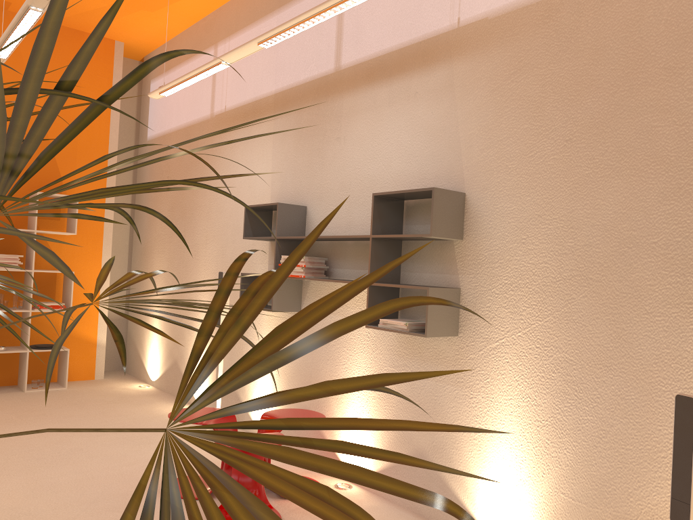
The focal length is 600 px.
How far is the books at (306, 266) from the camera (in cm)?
419.7
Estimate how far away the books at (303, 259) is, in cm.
420.6
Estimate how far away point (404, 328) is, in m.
3.404
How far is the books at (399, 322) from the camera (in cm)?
340.8
